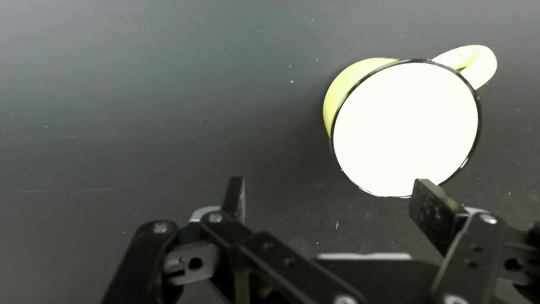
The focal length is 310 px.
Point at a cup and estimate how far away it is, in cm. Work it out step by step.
Position in the image: (405, 126)
Opposite edges: (328, 135), (480, 115)
Apparent size = √((480 - 328)² + (135 - 115)²) = 153 px
Physical size ≈ 9.7 cm
Depth = focal length × physical size / apparent size = 310 × 9.7 / 153 = 19.7 cm
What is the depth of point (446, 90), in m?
0.189
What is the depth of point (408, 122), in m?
0.197
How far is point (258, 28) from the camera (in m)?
0.259
